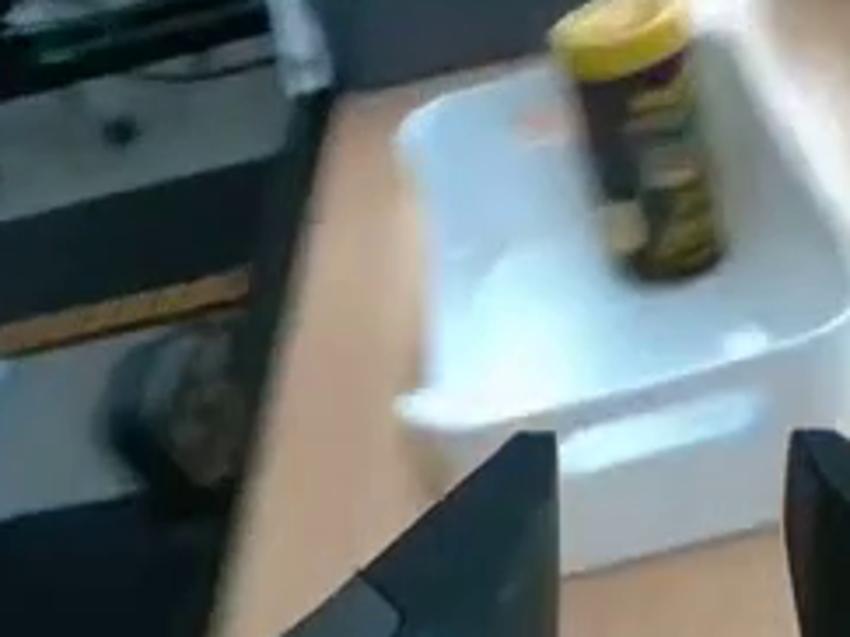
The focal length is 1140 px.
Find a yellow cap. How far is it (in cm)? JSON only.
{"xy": [627, 29], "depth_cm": 40.0}
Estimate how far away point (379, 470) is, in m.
0.424
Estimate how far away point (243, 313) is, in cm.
52.9
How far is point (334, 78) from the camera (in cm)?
70.4
